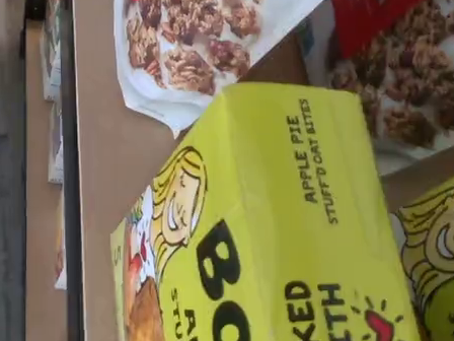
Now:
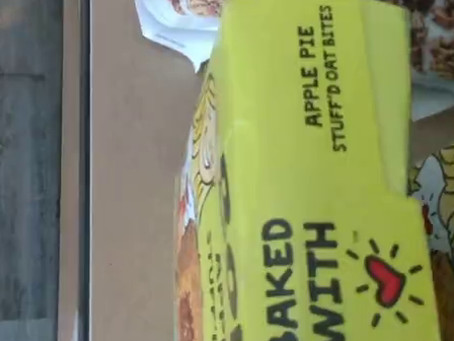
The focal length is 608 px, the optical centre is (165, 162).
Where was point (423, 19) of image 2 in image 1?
[375, 92]
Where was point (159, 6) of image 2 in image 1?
[142, 81]
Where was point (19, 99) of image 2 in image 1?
out of view
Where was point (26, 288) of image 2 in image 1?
out of view
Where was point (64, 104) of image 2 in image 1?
[28, 162]
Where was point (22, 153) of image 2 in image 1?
out of view
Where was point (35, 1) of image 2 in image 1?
out of view
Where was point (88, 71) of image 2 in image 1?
[76, 140]
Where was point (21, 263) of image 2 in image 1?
out of view
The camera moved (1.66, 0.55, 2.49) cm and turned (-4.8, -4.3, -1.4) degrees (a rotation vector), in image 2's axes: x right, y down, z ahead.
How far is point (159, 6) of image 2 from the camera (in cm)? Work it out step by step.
In image 1: (142, 81)
Lens distortion: small
With the camera's turn undone = (142, 81) rotated by (4.8, 4.3, 1.4) degrees = (190, 28)
Parallax in x = 190 - 159 = 31 px
Pixels from centre = 190 - 165 = 25 px
Depth = (focal length * move right - pixels from centre * move ahead) / parallax = (608 * 1.66 - 25 * 2.49) / 31 = (1009.28 - 62.25) / 31 = 947.03 / 31 = 30.5 cm
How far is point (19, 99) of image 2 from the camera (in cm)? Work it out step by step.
In image 1: out of view, so can't triangulate
Depth ~ 107.4 cm
